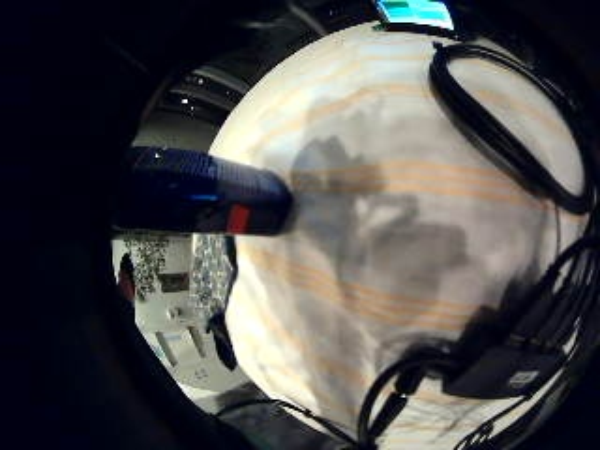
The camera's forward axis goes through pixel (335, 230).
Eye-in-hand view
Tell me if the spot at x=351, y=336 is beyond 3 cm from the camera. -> Yes.
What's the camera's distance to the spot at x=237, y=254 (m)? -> Maybe 0.153 m.
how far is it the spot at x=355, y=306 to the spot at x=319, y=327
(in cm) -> About 3.4 cm apart.
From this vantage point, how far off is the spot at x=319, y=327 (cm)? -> About 8.3 cm.
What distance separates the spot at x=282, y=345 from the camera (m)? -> 0.104 m or so.
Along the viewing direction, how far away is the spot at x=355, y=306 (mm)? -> 71 mm or so.
